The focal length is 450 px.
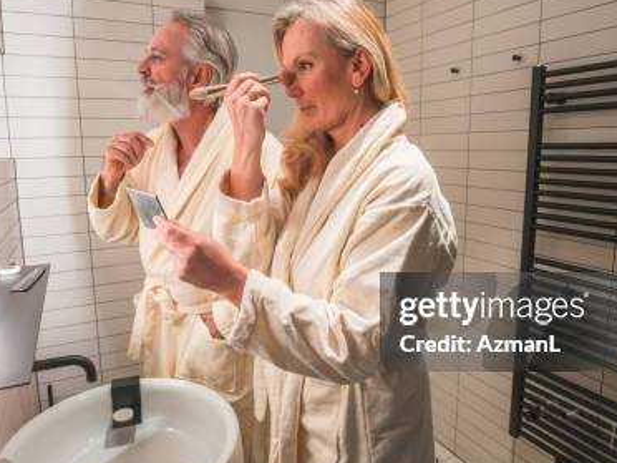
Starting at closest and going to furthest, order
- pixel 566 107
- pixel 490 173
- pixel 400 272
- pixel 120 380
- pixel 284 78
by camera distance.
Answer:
1. pixel 400 272
2. pixel 284 78
3. pixel 120 380
4. pixel 566 107
5. pixel 490 173

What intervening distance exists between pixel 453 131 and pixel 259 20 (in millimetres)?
1085

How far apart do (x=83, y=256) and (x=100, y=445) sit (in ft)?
3.03

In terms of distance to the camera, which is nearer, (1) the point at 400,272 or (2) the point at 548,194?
(1) the point at 400,272

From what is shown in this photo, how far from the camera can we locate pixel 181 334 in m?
1.33

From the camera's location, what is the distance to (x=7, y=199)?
1.46 m

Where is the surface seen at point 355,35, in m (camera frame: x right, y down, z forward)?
(0.09, -0.39, 0.87)

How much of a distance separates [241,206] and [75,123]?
3.86 ft

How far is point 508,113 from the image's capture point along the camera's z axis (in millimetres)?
1781

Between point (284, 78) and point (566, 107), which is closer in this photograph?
point (284, 78)

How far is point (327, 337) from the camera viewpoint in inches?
29.5

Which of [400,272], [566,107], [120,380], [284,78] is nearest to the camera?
[400,272]

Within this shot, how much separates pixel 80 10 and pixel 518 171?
6.01ft

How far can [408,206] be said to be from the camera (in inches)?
30.5

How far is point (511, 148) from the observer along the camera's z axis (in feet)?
5.86

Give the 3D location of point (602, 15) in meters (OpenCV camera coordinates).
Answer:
(0.95, -0.70, 1.45)

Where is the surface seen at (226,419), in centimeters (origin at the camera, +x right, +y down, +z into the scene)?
(-20, 44, 107)

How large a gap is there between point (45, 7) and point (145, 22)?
36cm

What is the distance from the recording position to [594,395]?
5.13ft

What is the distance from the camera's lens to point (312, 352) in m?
0.75

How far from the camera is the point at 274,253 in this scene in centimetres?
102

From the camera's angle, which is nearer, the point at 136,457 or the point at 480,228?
the point at 136,457

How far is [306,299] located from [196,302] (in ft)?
1.97
